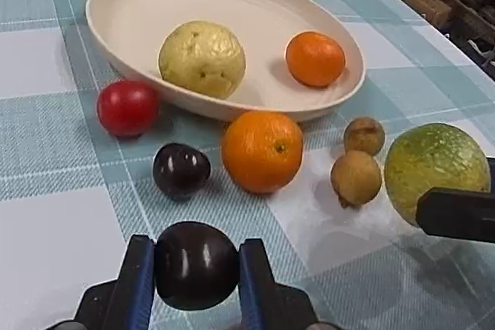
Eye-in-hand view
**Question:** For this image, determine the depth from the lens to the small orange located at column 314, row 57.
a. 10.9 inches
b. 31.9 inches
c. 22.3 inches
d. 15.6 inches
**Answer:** a.

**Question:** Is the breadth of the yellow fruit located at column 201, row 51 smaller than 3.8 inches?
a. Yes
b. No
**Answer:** a.

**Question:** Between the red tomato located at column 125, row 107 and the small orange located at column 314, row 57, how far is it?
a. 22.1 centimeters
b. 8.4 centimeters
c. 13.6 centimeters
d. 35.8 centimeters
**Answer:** c.

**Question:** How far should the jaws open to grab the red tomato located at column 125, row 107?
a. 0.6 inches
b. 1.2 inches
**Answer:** b.

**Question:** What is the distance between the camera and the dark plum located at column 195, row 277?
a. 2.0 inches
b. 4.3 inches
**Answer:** b.

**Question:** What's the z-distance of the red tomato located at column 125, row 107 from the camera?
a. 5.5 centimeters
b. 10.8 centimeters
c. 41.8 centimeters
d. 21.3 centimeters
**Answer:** d.

